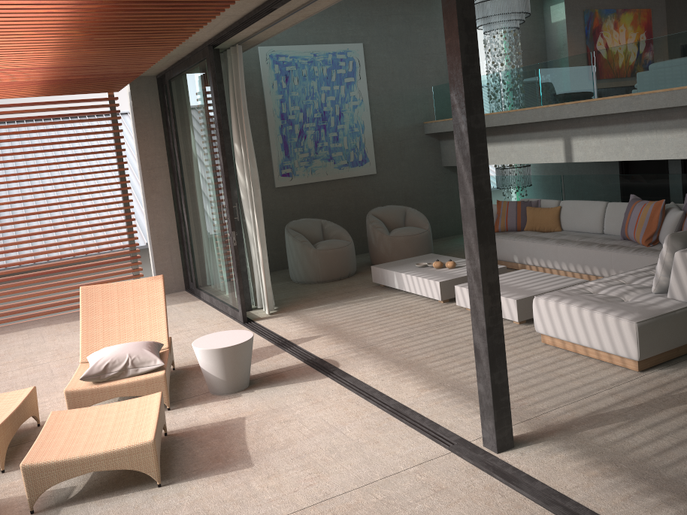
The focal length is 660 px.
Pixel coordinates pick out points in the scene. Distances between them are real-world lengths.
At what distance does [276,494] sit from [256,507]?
5.5 inches

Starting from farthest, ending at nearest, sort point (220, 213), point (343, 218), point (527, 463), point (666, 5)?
point (666, 5) > point (343, 218) > point (220, 213) > point (527, 463)

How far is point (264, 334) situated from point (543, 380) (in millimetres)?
2912

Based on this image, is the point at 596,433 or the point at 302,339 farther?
the point at 302,339

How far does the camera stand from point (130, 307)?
18.7ft

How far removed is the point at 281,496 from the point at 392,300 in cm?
396

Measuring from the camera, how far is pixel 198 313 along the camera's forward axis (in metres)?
7.92

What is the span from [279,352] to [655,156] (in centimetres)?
477

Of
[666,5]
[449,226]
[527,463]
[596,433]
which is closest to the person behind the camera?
[527,463]

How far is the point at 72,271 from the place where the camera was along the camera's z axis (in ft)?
38.0

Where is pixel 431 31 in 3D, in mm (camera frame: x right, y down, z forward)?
(1447, -3734, 10714)

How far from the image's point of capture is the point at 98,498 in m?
3.81

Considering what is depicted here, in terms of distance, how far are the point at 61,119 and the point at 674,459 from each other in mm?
16005

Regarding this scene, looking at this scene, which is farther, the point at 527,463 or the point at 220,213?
the point at 220,213

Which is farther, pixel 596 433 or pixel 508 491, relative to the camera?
pixel 596 433

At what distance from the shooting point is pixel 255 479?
381cm

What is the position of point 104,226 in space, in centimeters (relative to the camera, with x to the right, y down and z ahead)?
(-437, -57, 1220)

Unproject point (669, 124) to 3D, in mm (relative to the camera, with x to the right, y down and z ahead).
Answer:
(3592, -1464, 7193)

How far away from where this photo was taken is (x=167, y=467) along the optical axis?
13.4ft

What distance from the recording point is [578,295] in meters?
5.16

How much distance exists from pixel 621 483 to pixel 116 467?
104 inches

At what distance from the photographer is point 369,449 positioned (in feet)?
13.1

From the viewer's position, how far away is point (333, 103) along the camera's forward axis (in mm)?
10015
